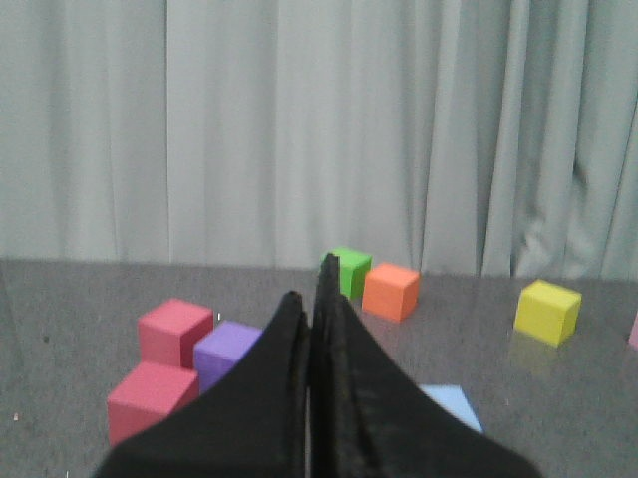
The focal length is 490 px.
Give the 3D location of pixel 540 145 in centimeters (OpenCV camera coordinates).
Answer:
(37.3, -12.0, 83.0)

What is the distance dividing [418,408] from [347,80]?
0.76m

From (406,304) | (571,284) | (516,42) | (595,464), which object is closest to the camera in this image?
(595,464)

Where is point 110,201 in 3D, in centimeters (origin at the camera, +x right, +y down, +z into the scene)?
(-35.5, -2.6, 83.3)

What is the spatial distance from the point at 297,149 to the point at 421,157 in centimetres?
20.9

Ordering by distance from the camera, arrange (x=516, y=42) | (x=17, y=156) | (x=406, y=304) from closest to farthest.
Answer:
(x=406, y=304) → (x=516, y=42) → (x=17, y=156)

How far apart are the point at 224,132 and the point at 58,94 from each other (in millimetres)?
266

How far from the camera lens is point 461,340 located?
26.60 inches

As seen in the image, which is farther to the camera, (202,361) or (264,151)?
(264,151)

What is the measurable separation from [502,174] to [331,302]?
781 mm

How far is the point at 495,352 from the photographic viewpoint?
65.4cm

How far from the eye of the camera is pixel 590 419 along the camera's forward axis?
0.54m

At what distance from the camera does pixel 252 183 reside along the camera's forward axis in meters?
0.83

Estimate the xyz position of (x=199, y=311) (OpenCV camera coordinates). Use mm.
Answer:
(-146, 115, 596)

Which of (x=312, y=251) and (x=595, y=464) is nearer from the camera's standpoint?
(x=595, y=464)

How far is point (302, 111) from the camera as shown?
0.79 meters

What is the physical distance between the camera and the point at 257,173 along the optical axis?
82.1 cm

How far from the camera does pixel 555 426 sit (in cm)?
52.3

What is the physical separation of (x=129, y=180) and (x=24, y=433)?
0.44 metres

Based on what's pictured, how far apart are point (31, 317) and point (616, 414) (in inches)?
29.23

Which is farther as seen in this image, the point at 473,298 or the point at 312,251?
the point at 312,251

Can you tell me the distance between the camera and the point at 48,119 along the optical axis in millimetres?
792

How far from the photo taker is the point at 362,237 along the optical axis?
2.816 ft
